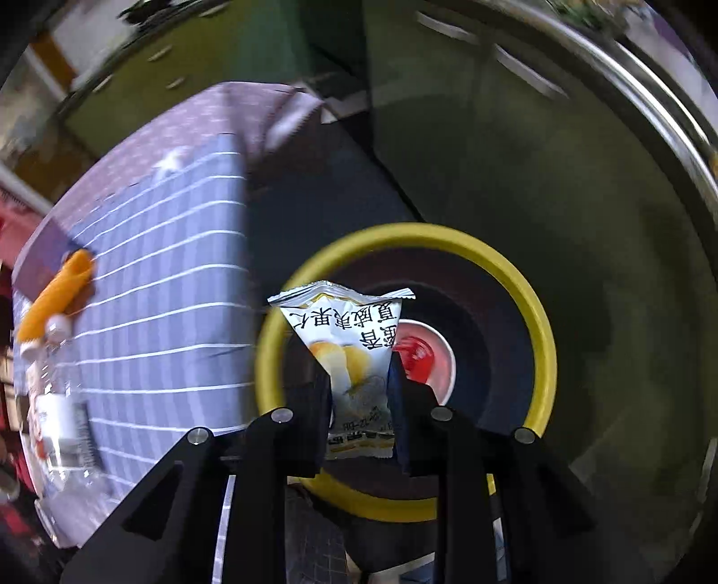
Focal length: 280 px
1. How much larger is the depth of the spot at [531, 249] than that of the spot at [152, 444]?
roughly 0.269 meters
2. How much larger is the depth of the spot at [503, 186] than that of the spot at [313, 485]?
roughly 0.234 meters
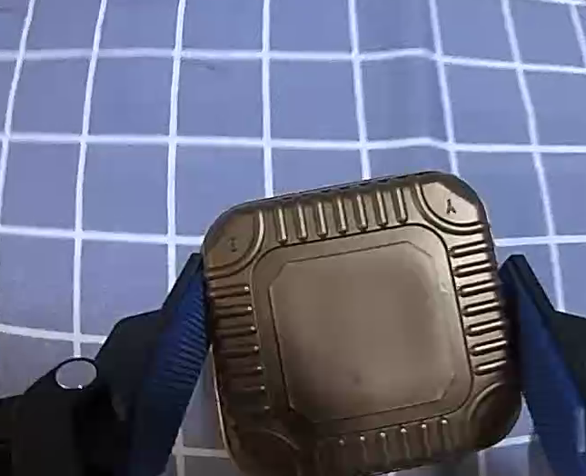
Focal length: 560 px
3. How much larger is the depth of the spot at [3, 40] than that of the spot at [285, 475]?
roughly 0.052 meters
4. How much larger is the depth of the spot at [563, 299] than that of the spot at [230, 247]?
roughly 0.031 meters
